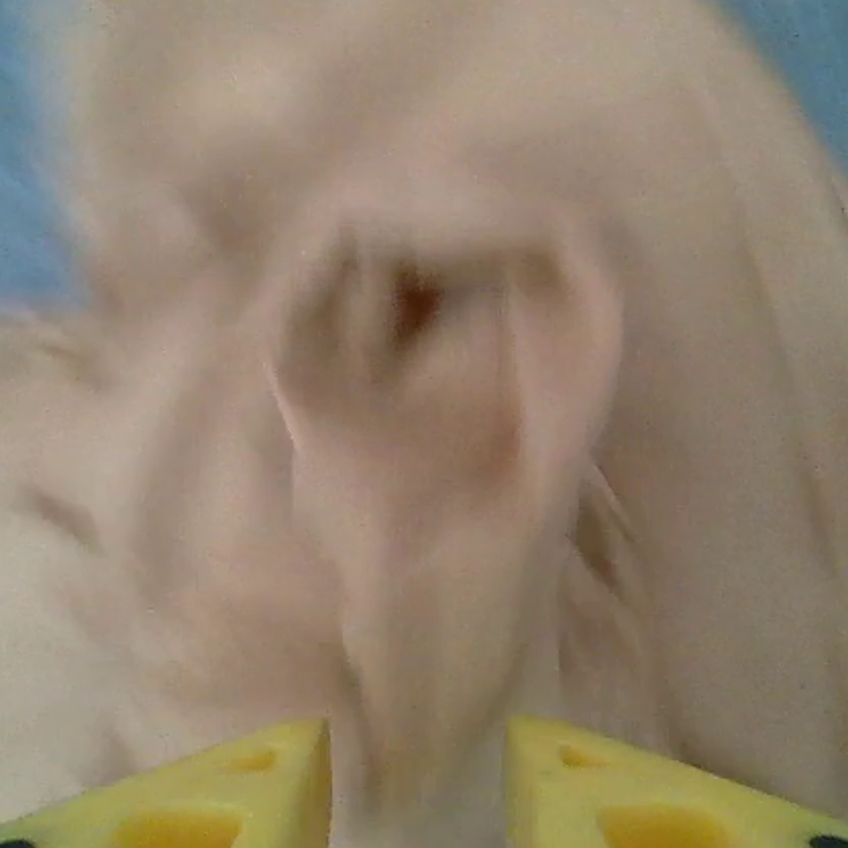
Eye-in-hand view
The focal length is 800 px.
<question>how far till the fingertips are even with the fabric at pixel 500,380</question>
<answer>10.3 centimeters.</answer>
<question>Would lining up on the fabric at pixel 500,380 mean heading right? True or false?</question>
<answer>True.</answer>
